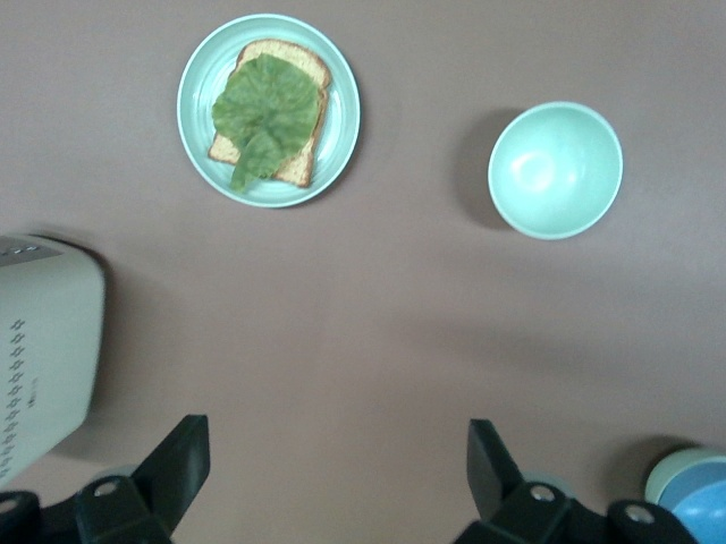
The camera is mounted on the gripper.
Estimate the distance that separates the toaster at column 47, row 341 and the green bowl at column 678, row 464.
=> ~714 millimetres
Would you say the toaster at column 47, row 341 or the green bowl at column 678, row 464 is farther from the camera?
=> The green bowl
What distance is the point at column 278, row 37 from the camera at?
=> ~466 millimetres
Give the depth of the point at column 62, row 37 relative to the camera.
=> ~488 millimetres
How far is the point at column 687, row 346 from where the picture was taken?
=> ~529 millimetres
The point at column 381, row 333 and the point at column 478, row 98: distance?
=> ~293 millimetres
